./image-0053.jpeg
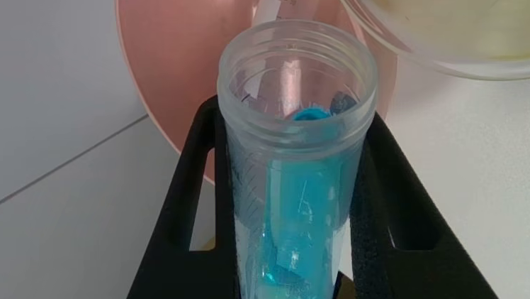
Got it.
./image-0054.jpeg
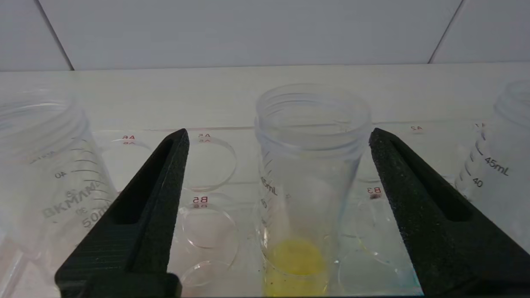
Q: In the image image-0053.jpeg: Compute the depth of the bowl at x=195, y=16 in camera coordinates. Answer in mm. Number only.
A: 258
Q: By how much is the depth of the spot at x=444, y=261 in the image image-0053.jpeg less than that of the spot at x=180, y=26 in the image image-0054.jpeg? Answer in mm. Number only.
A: 316
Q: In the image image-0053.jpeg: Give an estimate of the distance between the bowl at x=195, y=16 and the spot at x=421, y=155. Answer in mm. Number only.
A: 150
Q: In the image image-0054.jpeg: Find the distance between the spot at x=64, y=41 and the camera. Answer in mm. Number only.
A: 392
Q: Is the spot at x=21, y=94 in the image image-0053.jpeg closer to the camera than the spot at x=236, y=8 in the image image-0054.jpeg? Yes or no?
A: Yes.
